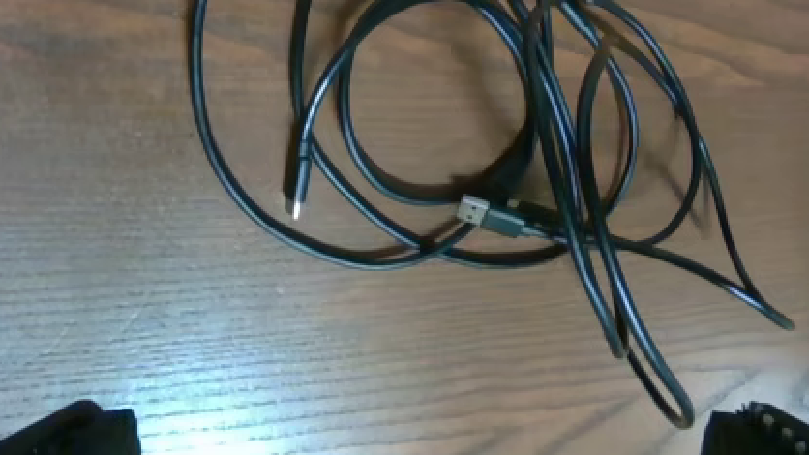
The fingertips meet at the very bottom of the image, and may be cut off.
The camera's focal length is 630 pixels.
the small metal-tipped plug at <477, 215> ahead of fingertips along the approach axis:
17.9 centimetres
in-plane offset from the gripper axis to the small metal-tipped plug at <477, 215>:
2.3 centimetres right / 4.9 centimetres down
